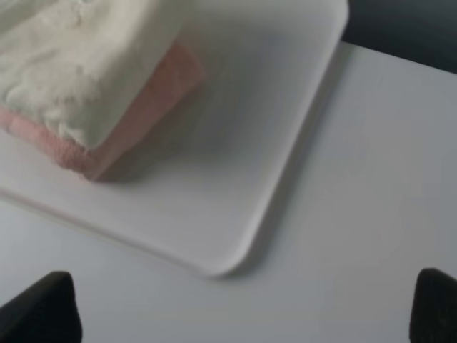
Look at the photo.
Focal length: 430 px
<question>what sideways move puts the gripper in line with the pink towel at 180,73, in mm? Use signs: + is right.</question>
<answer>-38</answer>
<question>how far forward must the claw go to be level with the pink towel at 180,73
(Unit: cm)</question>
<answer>21.8</answer>
